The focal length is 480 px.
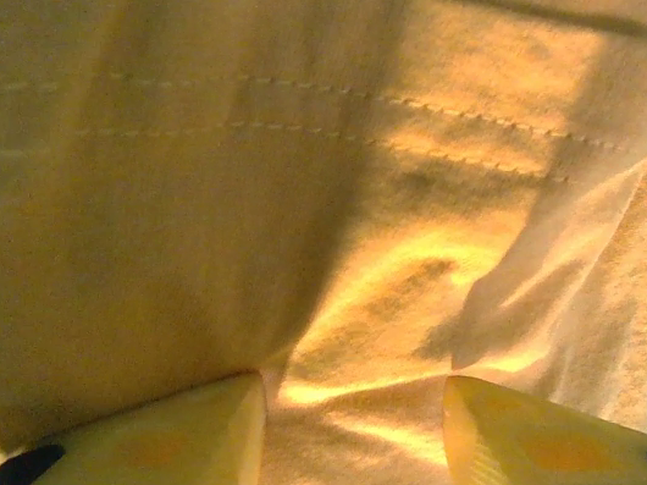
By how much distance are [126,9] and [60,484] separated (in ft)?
0.21

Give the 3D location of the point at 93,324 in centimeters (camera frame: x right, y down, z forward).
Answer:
(-3.6, 1.3, 7.6)

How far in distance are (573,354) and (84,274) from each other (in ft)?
0.42

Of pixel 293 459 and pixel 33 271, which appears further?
pixel 293 459

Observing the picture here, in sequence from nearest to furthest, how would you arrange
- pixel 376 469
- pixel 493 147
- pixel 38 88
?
pixel 38 88, pixel 493 147, pixel 376 469

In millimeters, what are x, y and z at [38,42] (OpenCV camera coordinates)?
(-38, -27, 64)

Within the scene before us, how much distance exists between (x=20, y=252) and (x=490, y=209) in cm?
8.3

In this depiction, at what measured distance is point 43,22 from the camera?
0.06 meters

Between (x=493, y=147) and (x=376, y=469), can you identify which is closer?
(x=493, y=147)

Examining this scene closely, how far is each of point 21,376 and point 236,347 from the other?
34 millimetres

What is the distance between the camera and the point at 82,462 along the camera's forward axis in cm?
6.3

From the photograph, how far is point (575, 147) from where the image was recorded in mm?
104

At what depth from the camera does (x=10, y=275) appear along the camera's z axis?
69 millimetres

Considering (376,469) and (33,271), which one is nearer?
(33,271)

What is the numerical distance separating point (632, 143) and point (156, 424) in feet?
0.40

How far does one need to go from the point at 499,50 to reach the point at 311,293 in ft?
0.20

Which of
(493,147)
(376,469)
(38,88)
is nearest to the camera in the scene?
(38,88)

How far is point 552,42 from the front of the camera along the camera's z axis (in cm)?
9.8

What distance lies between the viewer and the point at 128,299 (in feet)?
0.26

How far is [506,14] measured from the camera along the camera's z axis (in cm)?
9.3

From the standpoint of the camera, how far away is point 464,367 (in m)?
0.11

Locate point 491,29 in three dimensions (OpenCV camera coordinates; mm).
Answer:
(34, -43, 92)

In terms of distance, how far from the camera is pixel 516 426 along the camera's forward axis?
2.73 inches
